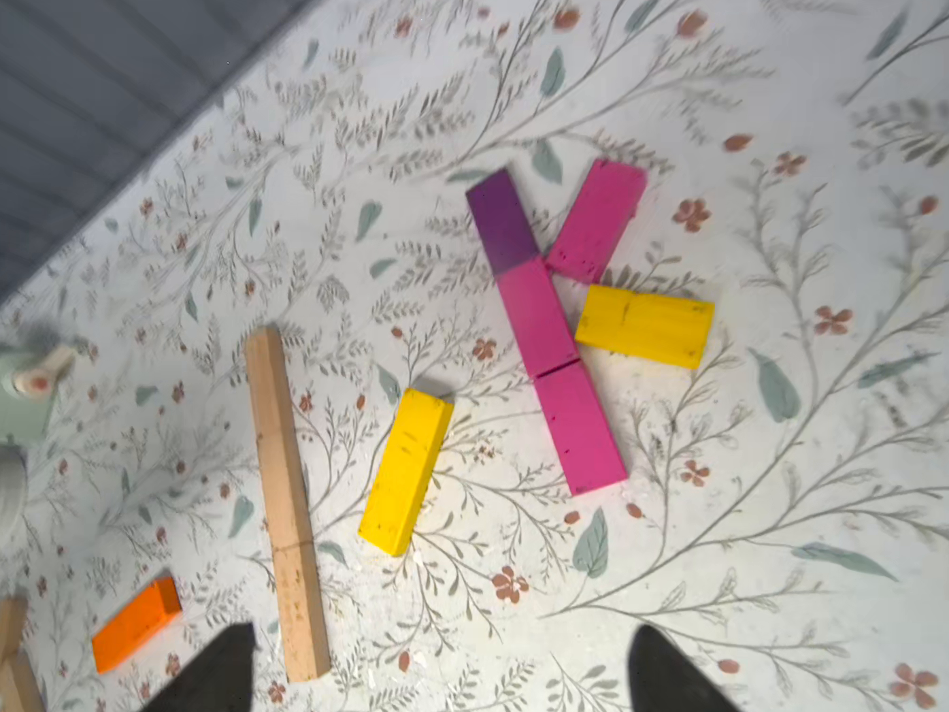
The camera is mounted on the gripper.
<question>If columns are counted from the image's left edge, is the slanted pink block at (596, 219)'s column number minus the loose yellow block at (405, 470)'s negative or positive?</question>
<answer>Positive</answer>
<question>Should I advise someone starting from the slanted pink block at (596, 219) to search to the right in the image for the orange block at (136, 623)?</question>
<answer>No</answer>
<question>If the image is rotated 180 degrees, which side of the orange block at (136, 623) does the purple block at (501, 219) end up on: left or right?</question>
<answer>Left</answer>
